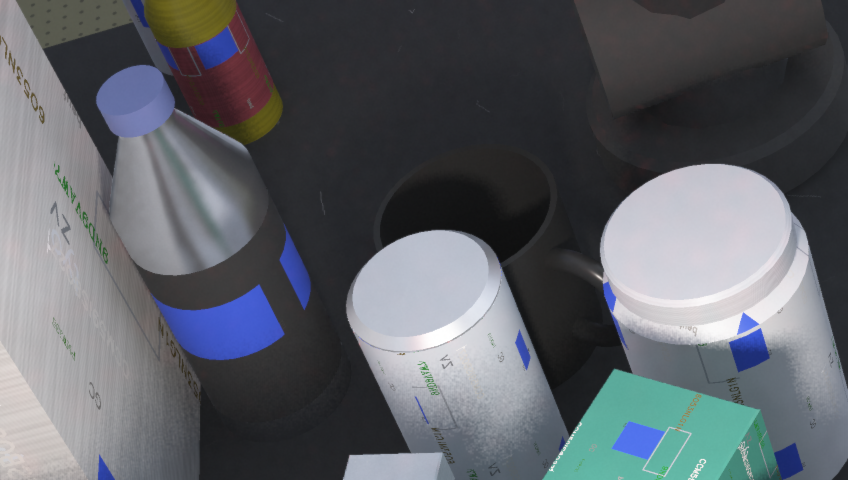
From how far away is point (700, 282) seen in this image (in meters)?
0.91

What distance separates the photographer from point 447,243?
38.89 inches

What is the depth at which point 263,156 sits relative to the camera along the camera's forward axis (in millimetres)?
1252

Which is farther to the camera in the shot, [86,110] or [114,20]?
[114,20]

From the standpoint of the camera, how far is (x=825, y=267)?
3.554ft

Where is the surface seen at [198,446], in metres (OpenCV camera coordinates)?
(-0.105, 0.096, 1.119)

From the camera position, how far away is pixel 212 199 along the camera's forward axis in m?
1.01

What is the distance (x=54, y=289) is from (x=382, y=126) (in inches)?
12.08

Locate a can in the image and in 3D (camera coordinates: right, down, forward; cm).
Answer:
(456,357), at (1.3, 4.7, 96.2)

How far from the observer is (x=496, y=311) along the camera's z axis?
0.97 metres

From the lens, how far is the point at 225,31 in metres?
1.22

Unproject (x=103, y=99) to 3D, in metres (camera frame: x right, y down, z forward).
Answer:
(-0.134, -0.059, 1.001)

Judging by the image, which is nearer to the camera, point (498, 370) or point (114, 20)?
point (498, 370)

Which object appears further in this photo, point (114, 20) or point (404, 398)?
point (114, 20)

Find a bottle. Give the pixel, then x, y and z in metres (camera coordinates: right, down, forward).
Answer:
(220, 264), at (-0.087, 0.011, 1.030)

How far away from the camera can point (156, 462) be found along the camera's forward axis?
1.05m

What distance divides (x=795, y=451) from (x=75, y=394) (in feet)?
0.95

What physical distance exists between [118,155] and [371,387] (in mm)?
177

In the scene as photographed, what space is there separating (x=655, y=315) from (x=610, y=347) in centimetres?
17.0
